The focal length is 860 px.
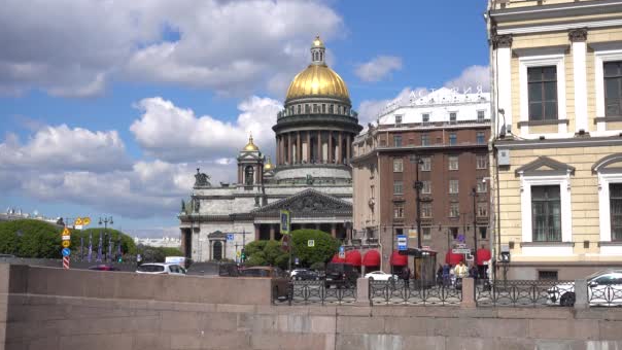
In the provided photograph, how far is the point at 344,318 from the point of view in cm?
2559

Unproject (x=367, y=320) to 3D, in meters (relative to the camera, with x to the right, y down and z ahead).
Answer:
(1.66, 4.31, 25.42)

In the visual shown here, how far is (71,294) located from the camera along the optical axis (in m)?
24.5

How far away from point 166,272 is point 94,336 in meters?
14.6

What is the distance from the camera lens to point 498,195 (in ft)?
108

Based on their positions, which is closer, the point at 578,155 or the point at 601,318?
the point at 601,318

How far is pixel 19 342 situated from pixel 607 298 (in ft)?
52.8

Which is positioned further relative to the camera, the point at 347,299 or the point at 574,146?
the point at 574,146

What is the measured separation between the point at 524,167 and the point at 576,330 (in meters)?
9.90

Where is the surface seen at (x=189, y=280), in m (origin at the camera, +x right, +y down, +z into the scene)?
(-3.66, 3.20, 26.05)

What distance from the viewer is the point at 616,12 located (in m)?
32.3

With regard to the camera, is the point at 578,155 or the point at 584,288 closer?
the point at 584,288

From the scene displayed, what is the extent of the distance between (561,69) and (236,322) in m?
16.1

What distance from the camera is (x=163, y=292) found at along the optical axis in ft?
85.2

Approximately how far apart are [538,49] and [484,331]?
1310 cm

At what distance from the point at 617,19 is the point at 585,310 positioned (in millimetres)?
13509

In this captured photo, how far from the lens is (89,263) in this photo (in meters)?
70.4

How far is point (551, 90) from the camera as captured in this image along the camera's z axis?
1298 inches

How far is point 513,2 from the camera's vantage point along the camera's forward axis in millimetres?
33531

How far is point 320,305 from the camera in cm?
2605

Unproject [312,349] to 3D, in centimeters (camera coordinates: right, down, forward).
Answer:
(5, 518, 2552)
